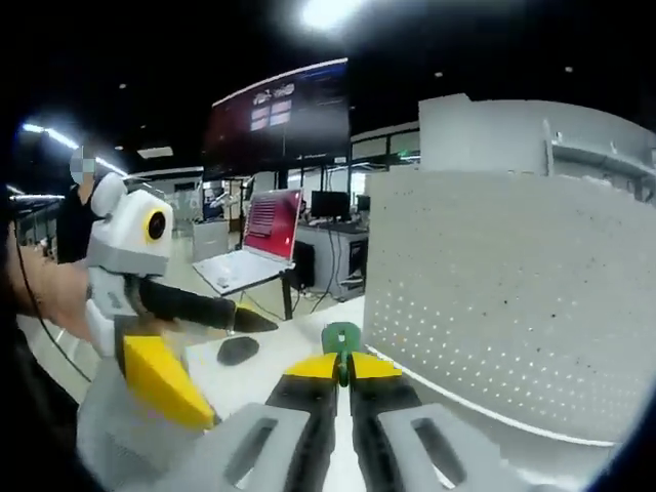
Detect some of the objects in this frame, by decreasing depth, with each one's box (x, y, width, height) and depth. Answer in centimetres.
1. black computer monitor: [311, 191, 39, 26]; 296.6 cm
2. laptop: [193, 190, 109, 105]; 74.3 cm
3. large black television: [204, 58, 146, 121]; 54.3 cm
4. black computer mouse: [217, 336, 42, 30]; 38.8 cm

